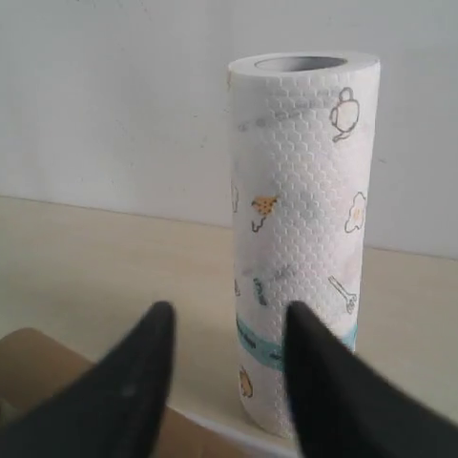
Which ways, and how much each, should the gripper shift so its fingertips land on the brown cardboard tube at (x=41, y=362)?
left 4.9 inches, down 5.2 inches, forward 6.2 inches
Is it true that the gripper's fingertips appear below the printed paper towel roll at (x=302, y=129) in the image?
yes
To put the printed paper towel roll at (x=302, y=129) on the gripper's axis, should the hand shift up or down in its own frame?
up
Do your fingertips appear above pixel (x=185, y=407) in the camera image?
yes
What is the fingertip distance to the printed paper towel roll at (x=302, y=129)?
around 5.6 inches
